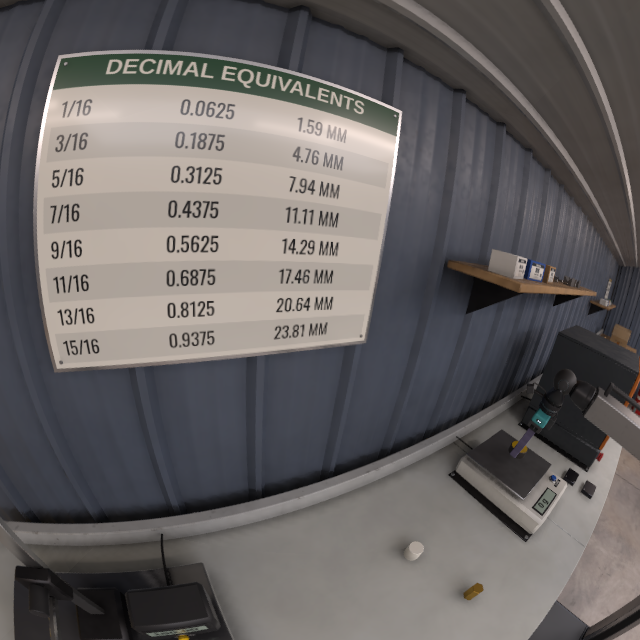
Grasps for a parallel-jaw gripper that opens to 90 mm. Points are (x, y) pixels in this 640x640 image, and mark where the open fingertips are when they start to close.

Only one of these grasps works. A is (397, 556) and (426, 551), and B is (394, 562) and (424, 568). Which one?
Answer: A

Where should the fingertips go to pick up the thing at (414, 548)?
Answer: [[402, 547], [421, 559]]

